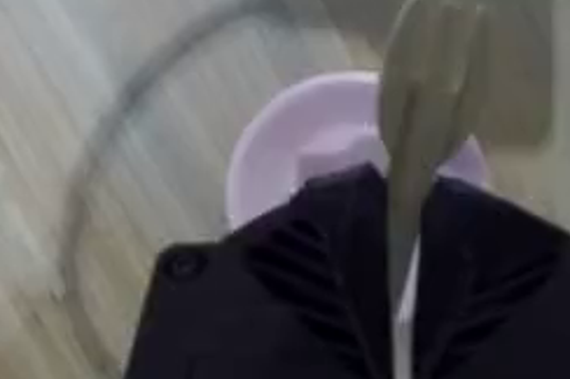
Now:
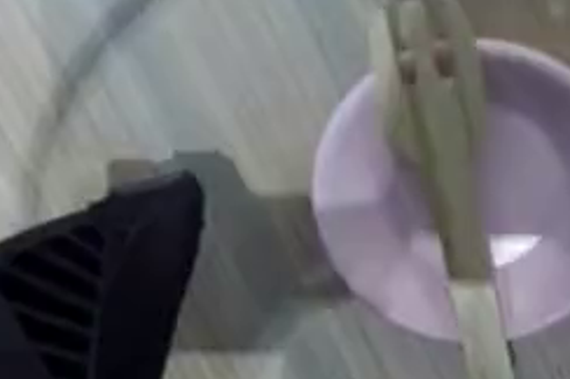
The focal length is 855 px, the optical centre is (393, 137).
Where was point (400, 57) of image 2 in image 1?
moved
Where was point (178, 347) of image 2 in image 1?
hidden
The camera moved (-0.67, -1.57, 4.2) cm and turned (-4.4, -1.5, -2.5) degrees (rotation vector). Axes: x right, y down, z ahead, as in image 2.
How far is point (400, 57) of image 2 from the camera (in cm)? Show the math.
In image 1: it moved, so can't triangulate
Depth by eye ≈ 20.0 cm
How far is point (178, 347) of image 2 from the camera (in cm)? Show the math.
In image 1: hidden, so can't triangulate
Depth by eye ≈ 24.2 cm
